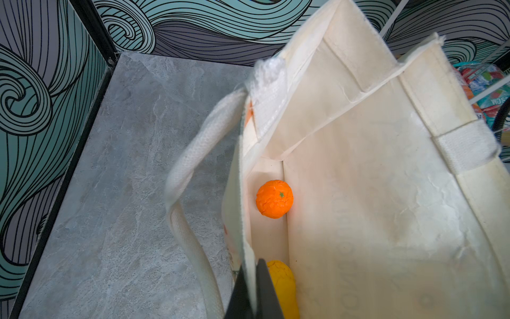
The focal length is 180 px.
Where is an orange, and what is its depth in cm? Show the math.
Location: (275, 197)
Edge pixels: (259, 211), (289, 186)
Apparent size = √((289 - 259)² + (211 - 186)²) = 39 px
Actual size ≈ 7.1 cm
Distance from the camera = focal length × actual size / apparent size = 180 × 7.1 / 39 = 32.8 cm
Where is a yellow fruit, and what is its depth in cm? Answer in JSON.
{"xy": [282, 277], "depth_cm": 28.9}
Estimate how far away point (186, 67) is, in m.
0.50
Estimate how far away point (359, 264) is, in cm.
24.3
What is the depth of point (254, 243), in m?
0.34
